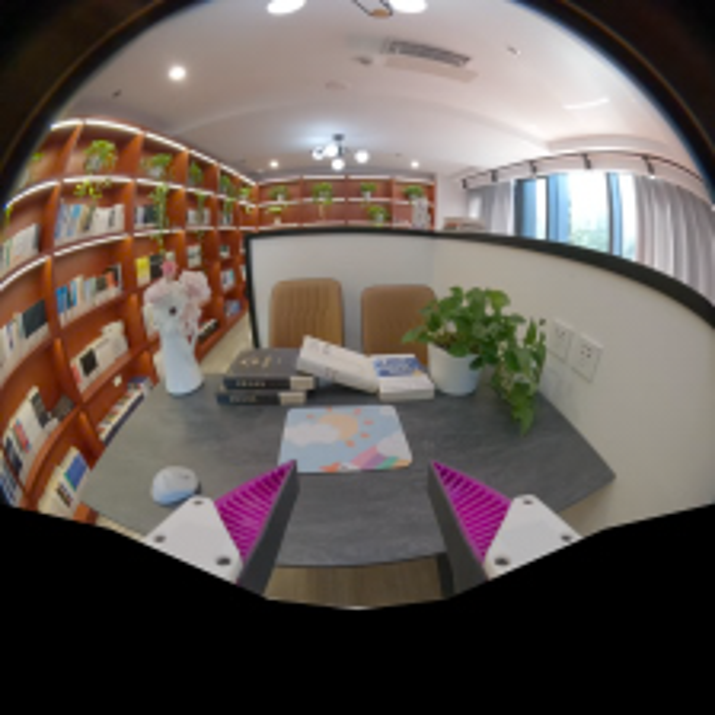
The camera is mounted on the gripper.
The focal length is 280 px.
In this picture, how far from the camera is the grey bench at column 193, row 448 (m)? Round it. Approximately 0.5 m
Tell me if the pale patterned mat at column 346, row 438 is farther away than the surface at column 422, row 579. No
How much is the distance from the grey bench at column 193, row 448 to the pale patterned mat at column 346, row 438 (m)? Round it. Approximately 0.3 m
The surface at column 486, row 285 is how far from the camera (m)? Round it. Approximately 1.0 m
